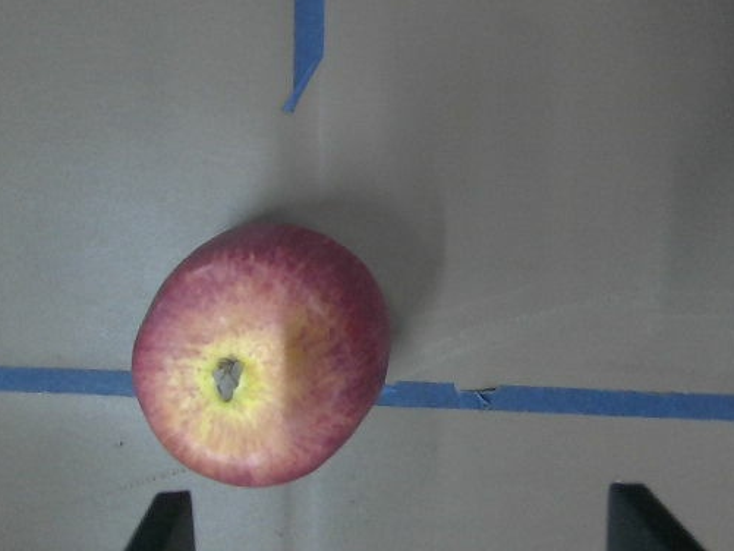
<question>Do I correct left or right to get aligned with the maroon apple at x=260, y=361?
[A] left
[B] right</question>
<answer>[A] left</answer>
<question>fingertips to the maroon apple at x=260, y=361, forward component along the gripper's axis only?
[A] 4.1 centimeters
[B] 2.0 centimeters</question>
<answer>[B] 2.0 centimeters</answer>
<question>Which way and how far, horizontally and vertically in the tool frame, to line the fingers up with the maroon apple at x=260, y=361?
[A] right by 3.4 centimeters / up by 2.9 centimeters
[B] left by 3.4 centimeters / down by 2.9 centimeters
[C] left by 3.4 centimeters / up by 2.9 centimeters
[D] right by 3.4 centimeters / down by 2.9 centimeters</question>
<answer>[C] left by 3.4 centimeters / up by 2.9 centimeters</answer>
